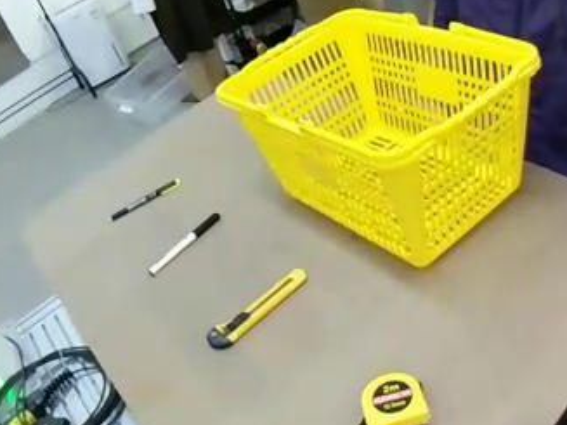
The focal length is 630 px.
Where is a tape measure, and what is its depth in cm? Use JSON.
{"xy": [396, 408], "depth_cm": 56.9}
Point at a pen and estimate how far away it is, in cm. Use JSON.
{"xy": [195, 235], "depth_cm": 91.6}
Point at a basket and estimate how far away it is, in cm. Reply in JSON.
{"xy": [387, 120], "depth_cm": 91.3}
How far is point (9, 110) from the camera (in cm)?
419.6
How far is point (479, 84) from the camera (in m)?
0.709
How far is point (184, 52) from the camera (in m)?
2.440
